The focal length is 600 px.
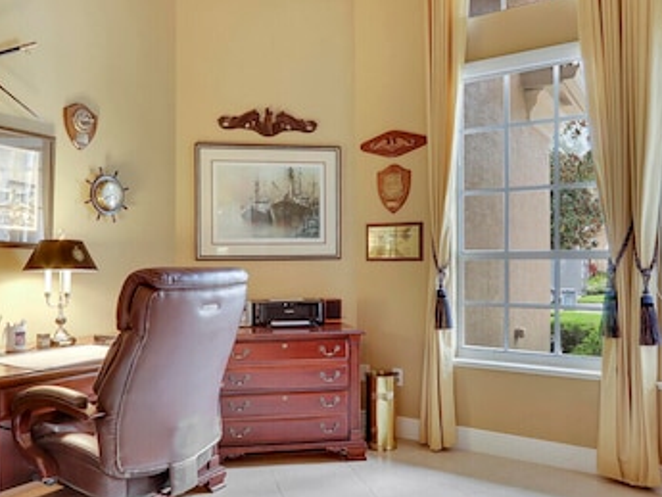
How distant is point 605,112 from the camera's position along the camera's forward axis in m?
3.53

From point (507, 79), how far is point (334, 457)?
8.86 feet

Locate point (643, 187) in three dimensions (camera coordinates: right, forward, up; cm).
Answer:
(163, 340, 33)

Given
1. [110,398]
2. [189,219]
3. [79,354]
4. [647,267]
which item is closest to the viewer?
[110,398]

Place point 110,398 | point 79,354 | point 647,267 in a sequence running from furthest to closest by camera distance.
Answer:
point 647,267 → point 79,354 → point 110,398

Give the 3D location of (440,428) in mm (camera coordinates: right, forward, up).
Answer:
(681, 4003, -1159)

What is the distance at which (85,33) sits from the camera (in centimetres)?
336

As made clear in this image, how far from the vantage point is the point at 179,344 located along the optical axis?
6.70 ft

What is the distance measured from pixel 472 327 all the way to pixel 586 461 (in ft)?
3.33

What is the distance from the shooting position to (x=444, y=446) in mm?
4013

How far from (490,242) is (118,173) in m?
2.48

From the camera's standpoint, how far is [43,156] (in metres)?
3.08

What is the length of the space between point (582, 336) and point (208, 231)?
8.08 feet

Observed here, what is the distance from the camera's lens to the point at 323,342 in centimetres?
379

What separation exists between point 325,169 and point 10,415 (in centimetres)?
269

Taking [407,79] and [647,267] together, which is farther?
[407,79]

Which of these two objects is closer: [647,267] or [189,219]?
[647,267]

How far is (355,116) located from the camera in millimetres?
4366

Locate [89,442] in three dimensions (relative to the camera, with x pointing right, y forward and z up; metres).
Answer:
(-0.90, 2.15, -0.72)

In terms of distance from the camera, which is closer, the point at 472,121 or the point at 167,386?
the point at 167,386

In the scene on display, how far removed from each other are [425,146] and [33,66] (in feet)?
8.25

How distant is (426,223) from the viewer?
4149 millimetres

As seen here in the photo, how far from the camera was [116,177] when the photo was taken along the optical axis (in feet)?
11.6
